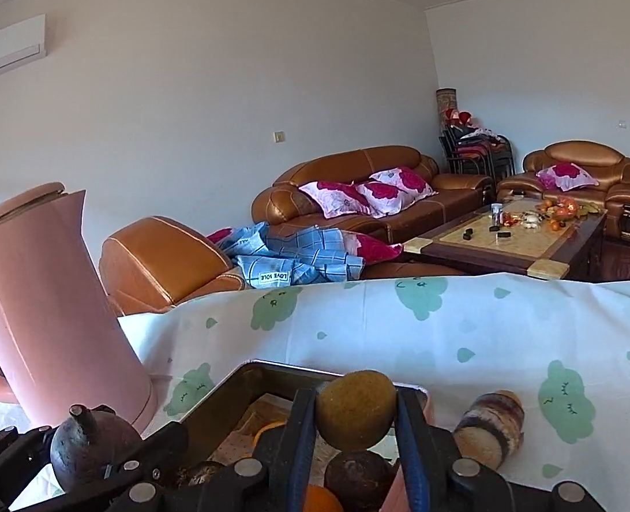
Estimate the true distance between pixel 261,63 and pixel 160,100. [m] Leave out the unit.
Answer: 0.92
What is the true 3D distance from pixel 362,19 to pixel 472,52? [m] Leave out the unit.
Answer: 1.46
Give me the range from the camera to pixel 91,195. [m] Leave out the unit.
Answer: 1.98
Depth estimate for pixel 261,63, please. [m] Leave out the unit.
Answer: 2.65
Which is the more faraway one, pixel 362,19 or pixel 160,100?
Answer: pixel 362,19
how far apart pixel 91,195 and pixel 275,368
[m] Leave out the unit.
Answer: 2.31
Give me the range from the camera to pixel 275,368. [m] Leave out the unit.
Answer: 0.26
